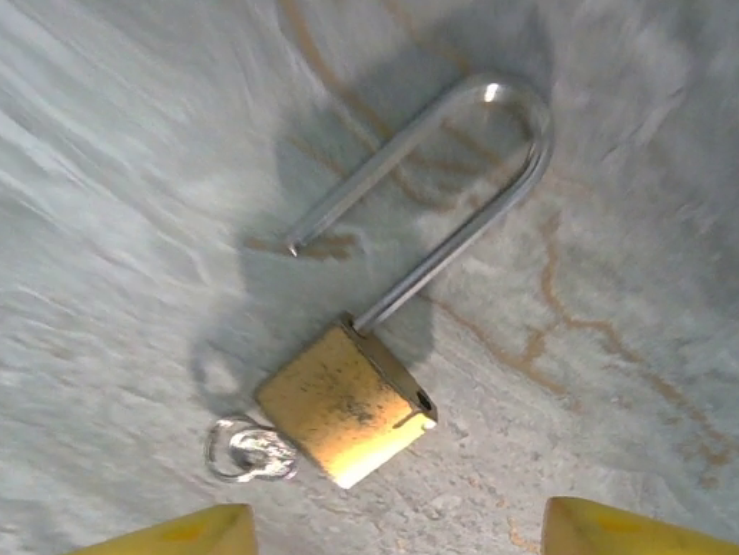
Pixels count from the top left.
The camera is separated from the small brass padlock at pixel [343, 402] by 112 millimeters.
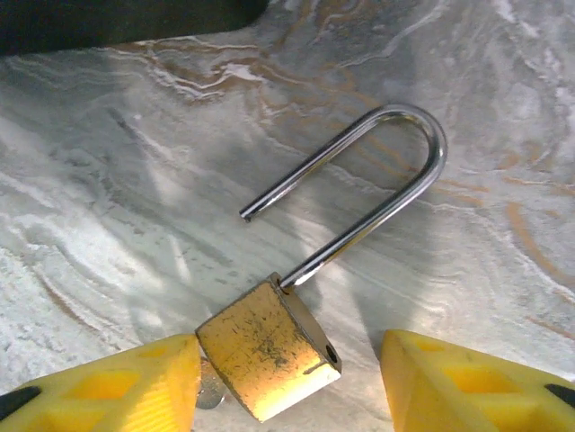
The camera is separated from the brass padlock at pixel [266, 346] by 86 millimeters.
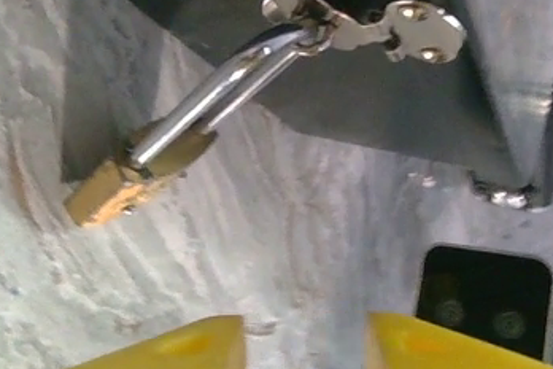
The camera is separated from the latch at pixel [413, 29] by 106 millimeters.
